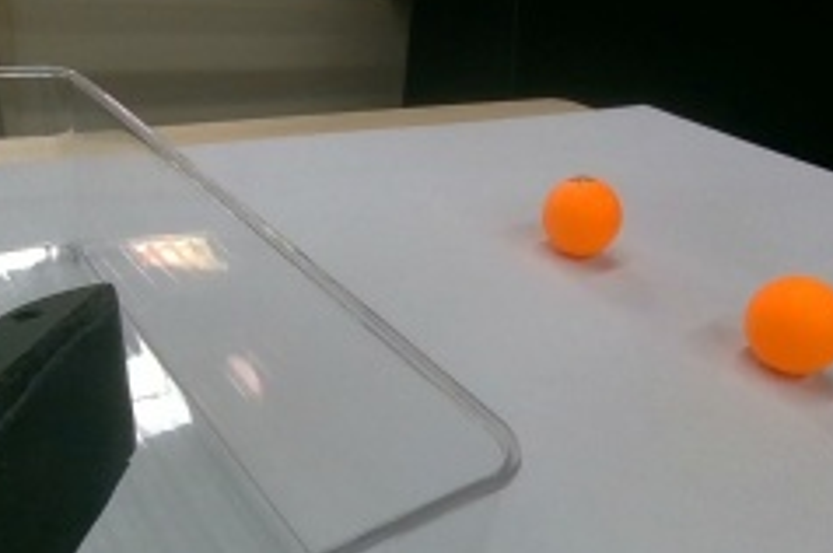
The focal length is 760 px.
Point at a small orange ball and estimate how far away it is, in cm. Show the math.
Position in the image: (579, 211)
Edges: (582, 176), (582, 257)
Apparent size = 257 − 176 = 81 px
Actual size ≈ 4.0 cm
Distance from the camera = focal length × actual size / apparent size = 760 × 4.0 / 81 = 37.5 cm
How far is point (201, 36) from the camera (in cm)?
159.5
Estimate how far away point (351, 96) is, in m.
1.899
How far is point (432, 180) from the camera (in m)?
0.468
